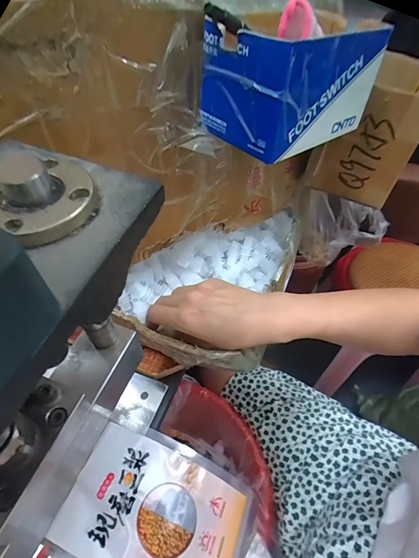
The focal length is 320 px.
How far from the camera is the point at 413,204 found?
751 millimetres

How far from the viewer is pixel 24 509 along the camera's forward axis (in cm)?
25.1

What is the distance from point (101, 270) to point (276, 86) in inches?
6.02

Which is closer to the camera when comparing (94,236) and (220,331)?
(94,236)

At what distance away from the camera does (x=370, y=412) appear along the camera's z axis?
0.924 m

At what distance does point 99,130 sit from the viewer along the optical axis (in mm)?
233

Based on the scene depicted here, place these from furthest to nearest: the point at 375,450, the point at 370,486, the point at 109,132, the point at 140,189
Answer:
the point at 375,450 → the point at 370,486 → the point at 109,132 → the point at 140,189

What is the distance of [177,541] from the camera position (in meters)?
0.256

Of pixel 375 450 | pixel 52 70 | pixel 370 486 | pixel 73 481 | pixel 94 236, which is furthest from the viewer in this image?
pixel 375 450

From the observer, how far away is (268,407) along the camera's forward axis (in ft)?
1.709

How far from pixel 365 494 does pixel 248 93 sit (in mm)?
430

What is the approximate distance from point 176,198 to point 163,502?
0.858ft

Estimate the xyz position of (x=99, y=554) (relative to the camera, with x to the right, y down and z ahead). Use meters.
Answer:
(-0.082, 0.205, 0.241)

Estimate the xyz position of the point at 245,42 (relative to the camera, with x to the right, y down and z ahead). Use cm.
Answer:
(2.1, -14.0, 19.0)

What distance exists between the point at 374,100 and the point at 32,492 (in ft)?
1.443

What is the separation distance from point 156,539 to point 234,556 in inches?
3.02

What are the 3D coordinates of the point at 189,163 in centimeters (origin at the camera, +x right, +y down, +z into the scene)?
(-1.7, -10.1, 28.2)

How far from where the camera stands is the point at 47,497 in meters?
0.260

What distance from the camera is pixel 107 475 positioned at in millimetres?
272

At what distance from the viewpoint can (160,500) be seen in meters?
0.267

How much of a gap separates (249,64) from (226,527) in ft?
1.167

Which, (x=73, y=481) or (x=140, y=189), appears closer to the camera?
(x=140, y=189)
